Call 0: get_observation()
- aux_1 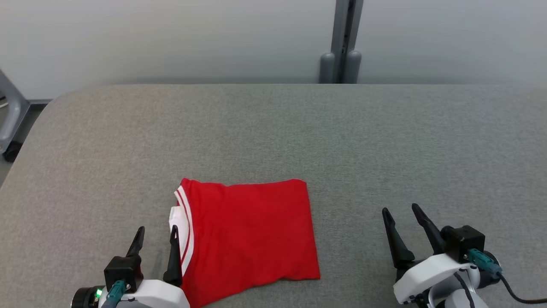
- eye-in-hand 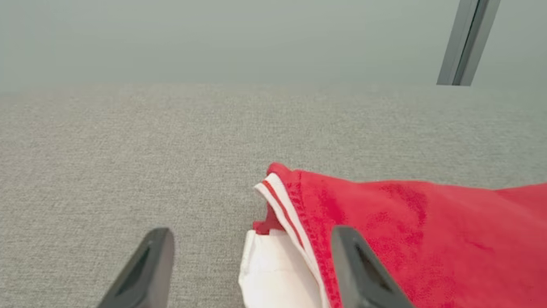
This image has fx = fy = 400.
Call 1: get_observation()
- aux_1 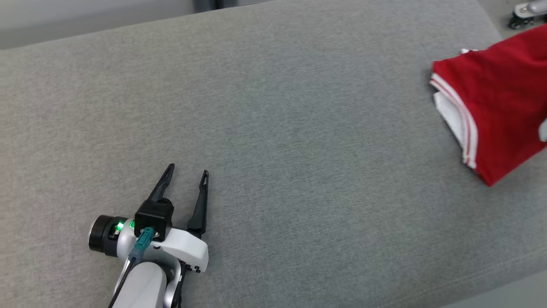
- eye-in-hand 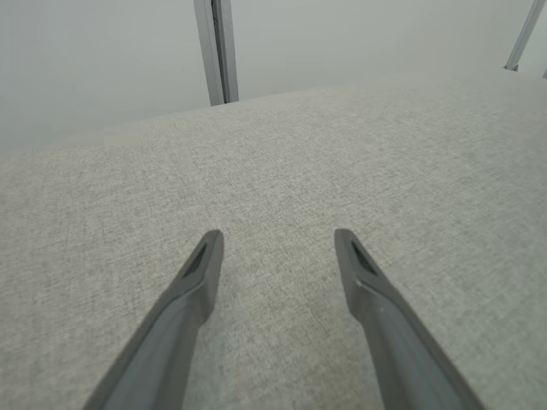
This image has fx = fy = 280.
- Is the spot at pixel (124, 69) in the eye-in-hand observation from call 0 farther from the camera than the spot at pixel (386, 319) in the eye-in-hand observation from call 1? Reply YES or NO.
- YES.
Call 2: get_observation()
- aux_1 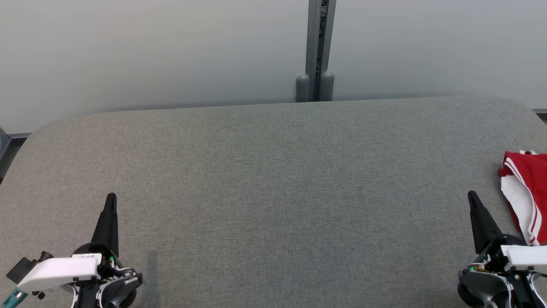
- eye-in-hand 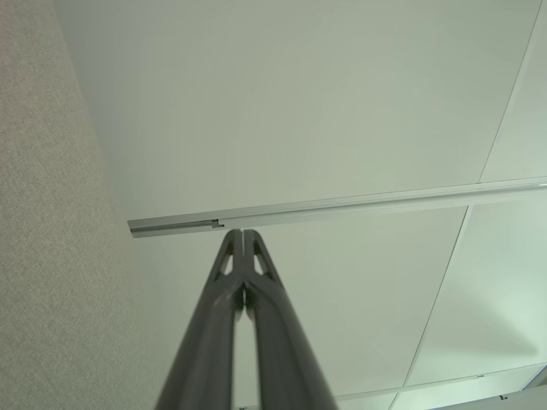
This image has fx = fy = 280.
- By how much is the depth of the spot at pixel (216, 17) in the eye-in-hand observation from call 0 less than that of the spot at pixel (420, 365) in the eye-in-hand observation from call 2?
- 0.366 m.
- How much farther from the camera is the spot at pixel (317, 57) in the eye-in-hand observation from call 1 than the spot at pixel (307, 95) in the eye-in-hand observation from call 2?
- 0.136 m.
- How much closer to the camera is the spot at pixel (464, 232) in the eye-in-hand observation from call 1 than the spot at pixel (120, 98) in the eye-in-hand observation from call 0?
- 0.246 m.
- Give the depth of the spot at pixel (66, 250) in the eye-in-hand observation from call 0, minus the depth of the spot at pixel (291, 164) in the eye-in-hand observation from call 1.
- 0.032 m.
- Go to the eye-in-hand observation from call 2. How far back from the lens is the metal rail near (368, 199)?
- 0.569 m.
